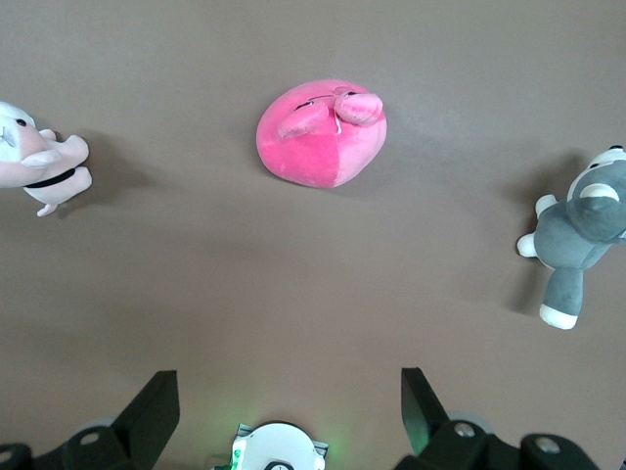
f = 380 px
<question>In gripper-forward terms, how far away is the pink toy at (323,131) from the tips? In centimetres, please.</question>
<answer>About 33.5 cm</answer>
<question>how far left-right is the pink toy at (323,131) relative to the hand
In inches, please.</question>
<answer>0.9 in to the right</answer>
